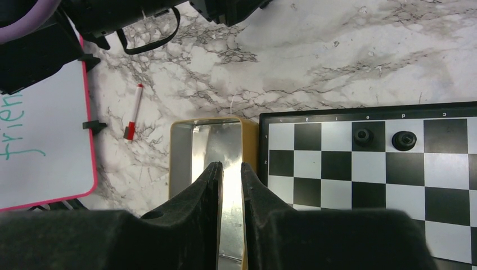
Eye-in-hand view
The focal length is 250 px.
The board at (327, 174) — how far ahead of the fingertips along the approach axis? Measure in m. Return JSON.
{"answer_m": 0.061}
How much further along its pointing direction must the tool tip go to reach the level of the red marker at (130, 129)? Measure in m. Return JSON.
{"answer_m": 0.220}
how much to nudge the hand left or right for the red marker at (130, 129)
Measure in m. Return JSON. Count left as positive.
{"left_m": 0.198}
does the tool need to go right to center on the board at (327, 174)
Return JSON.
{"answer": true}
